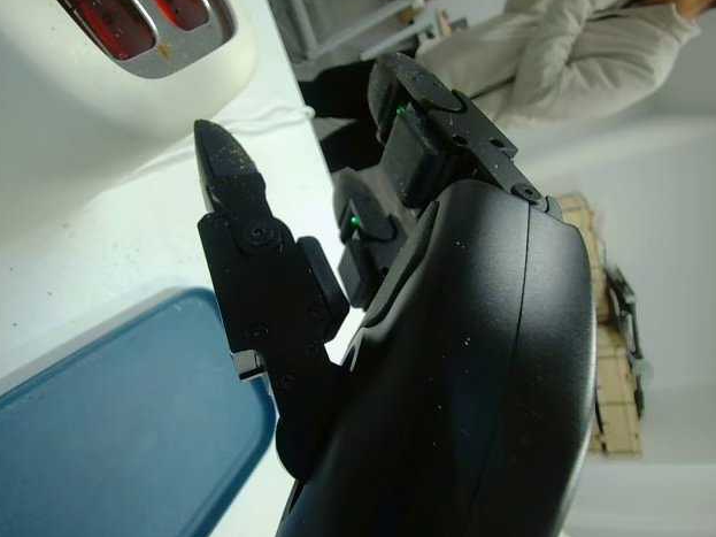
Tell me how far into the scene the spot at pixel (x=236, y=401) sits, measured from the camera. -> The spot at pixel (x=236, y=401) sits 30.2 centimeters from the camera.
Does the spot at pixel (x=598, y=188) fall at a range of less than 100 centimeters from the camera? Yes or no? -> No.
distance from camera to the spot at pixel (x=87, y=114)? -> In this image, the depth of the spot at pixel (x=87, y=114) is roughly 10.2 centimeters.
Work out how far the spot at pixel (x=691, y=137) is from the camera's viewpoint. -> The camera sees the spot at pixel (x=691, y=137) at a depth of 264.8 centimeters.
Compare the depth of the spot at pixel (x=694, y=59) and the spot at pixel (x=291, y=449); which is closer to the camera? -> Between the spot at pixel (x=694, y=59) and the spot at pixel (x=291, y=449), the one that comes first in depth is the spot at pixel (x=291, y=449).
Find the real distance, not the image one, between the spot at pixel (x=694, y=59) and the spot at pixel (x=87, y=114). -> distance from the spot at pixel (x=694, y=59) to the spot at pixel (x=87, y=114) is roughly 382.8 centimeters
